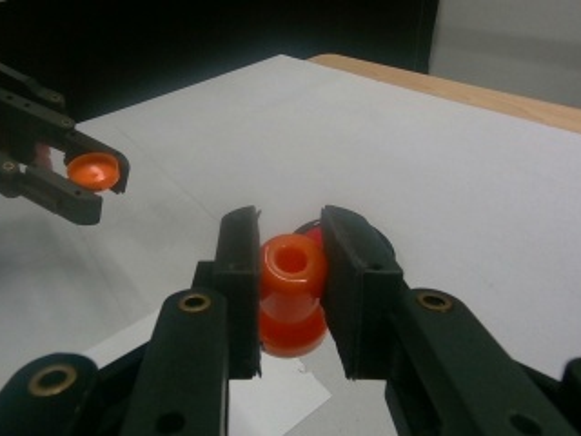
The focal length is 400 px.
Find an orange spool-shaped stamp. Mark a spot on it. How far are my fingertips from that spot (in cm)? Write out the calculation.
Where the fingertips would meet: pixel (286, 240), depth ≈ 11.2 cm
Orange spool-shaped stamp: pixel (295, 266), depth ≈ 9.2 cm
Ahead = object depth - fingertip depth = 9.2 - 11.2 = -2.0 cm
Right of the fingertips ≈ 0.0 cm
Down from the fingertips ≈ 0.5 cm
Distance = sqrt(ahead^2 + right^2 + down^2) = sqrt((-2.0)^2 + 0.0^2 + 0.5^2) = 2.1 cm
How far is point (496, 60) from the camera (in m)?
1.443
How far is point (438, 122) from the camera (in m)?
0.392
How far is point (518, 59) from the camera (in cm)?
139.2
